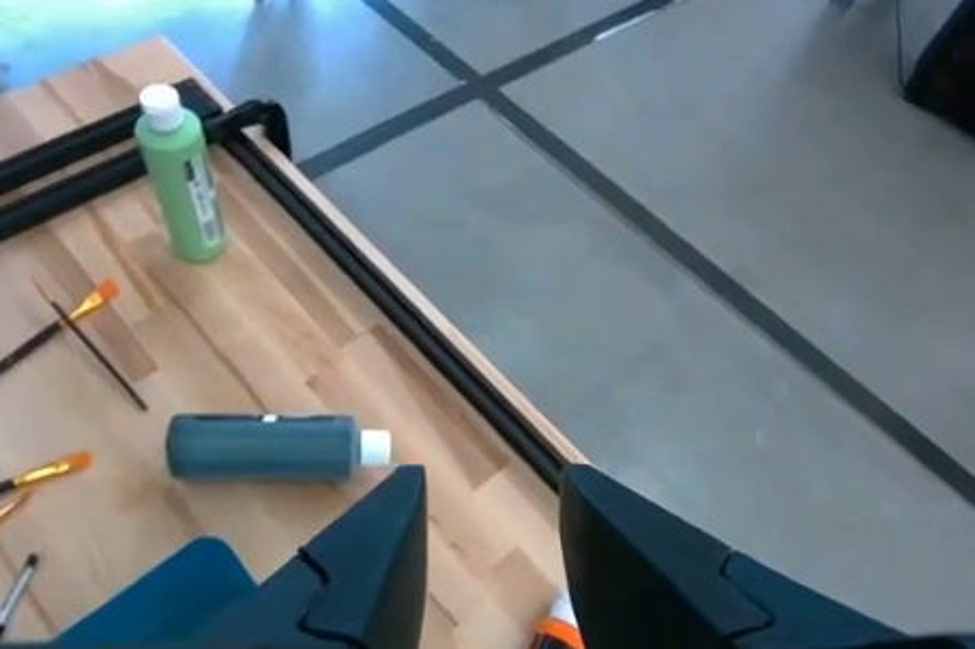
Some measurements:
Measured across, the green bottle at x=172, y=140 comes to 4.8 cm.
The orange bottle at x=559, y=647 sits 47.4 cm from the camera.
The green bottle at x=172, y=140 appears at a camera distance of 53.7 cm.
